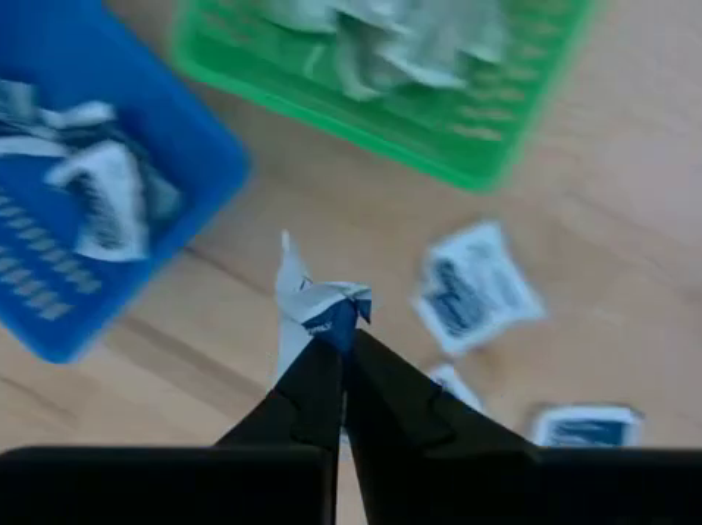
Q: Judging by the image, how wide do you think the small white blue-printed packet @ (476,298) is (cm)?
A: Maybe 4.8 centimetres.
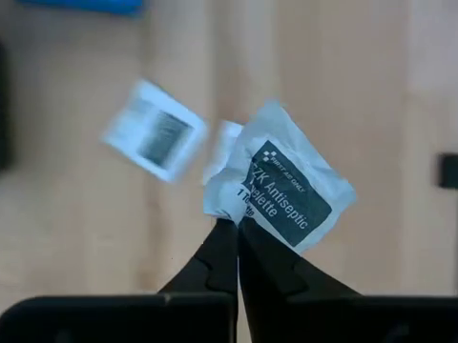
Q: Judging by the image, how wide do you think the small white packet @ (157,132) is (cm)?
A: Maybe 5.8 centimetres.
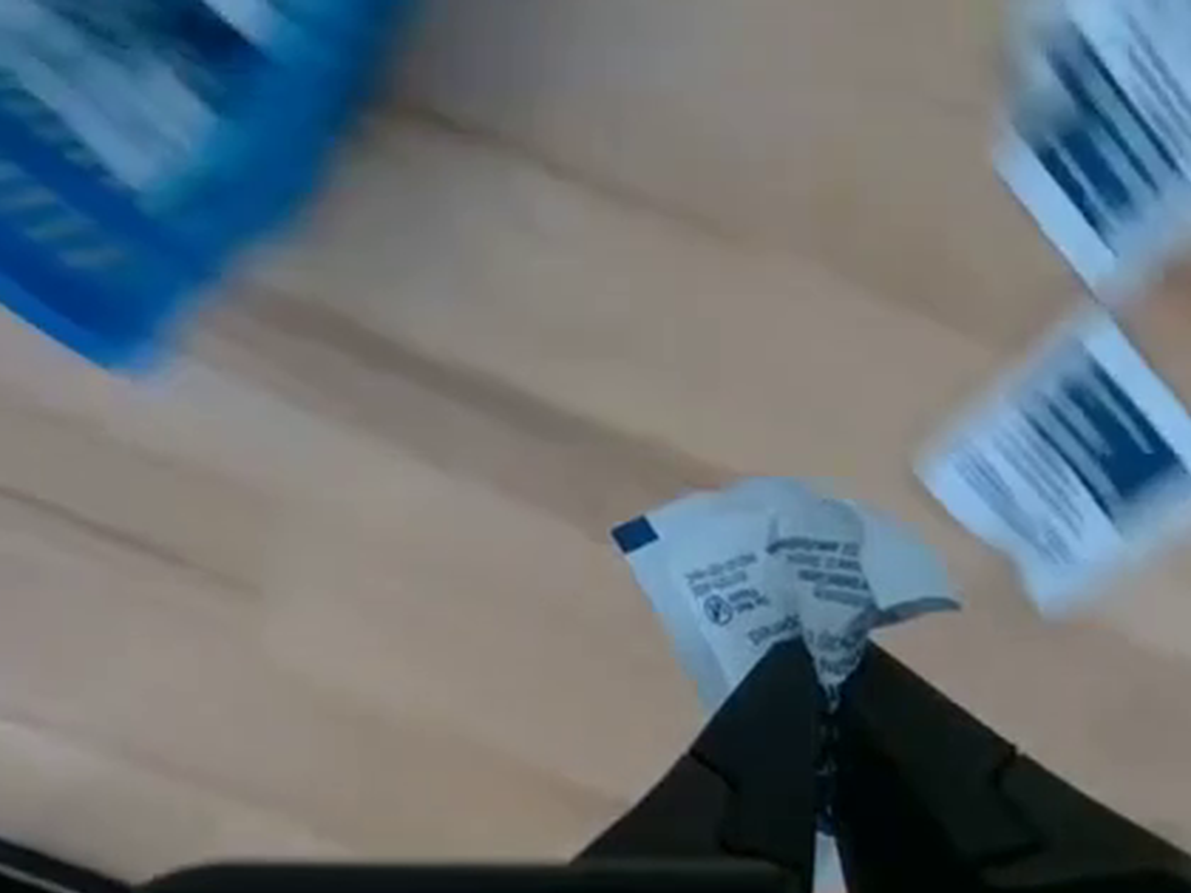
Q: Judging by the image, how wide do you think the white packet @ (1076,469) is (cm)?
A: Maybe 4.6 centimetres.
